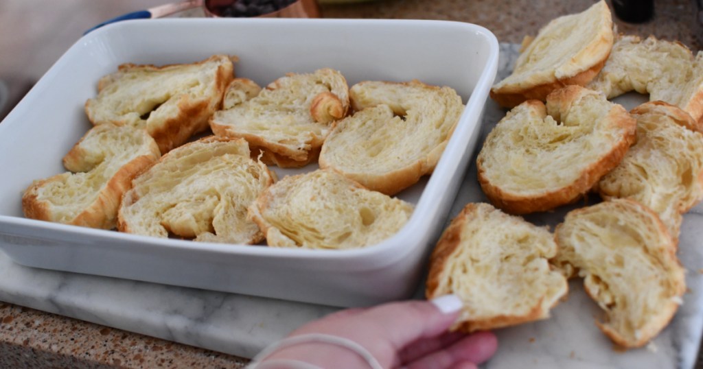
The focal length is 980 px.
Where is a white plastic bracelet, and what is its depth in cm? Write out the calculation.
Location: (309, 340)
Endpoints: (252, 360), (371, 352)
Apparent span = √((371 - 252)² + (360 - 352)²) = 119 px
Actual span ≈ 6.2 cm
Distance from the camera = focal length × actual span / apparent span = 980 × 6.2 / 119 = 51.1 cm
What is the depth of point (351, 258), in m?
0.542
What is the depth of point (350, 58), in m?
0.760
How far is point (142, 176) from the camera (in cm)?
70.4
